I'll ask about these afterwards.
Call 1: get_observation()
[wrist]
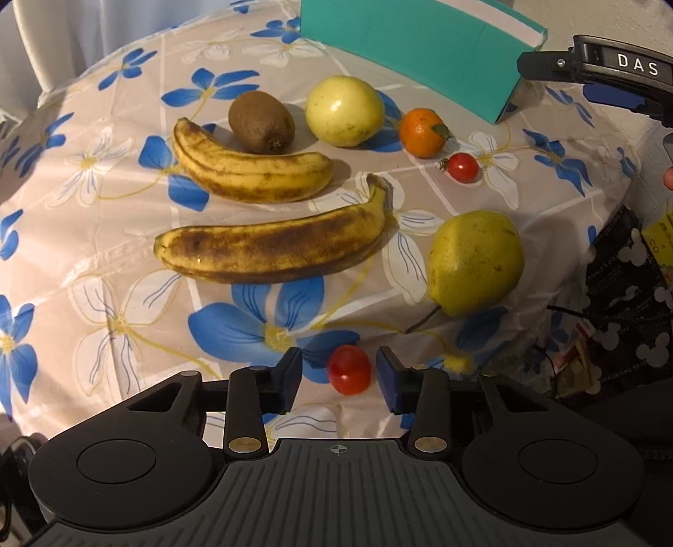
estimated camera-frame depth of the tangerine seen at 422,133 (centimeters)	22.2
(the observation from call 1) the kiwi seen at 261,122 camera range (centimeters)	20.8
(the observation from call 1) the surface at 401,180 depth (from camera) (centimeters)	23.9
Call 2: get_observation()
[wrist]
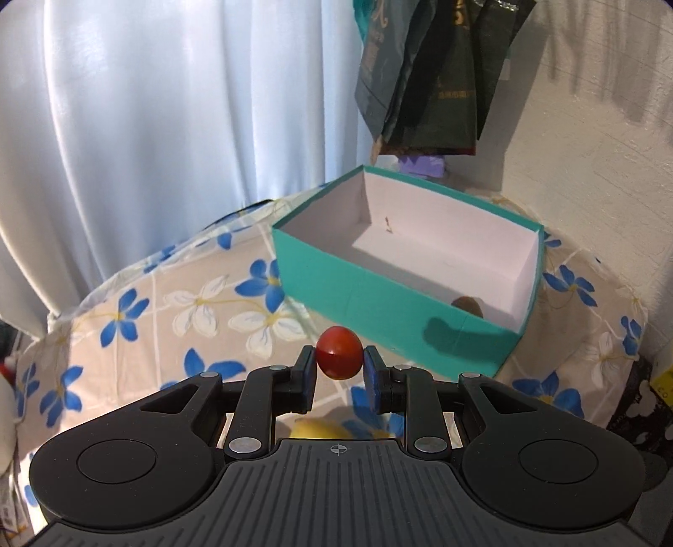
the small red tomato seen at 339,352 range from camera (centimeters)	12.8
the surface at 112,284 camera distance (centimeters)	44.9
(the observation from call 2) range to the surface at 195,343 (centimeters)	36.6
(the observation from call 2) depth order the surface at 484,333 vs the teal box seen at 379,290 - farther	teal box seen at 379,290
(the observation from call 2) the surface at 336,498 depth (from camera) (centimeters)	4.6
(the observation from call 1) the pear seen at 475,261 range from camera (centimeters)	16.1
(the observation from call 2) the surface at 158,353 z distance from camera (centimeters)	35.3
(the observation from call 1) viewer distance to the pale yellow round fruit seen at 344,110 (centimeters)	20.8
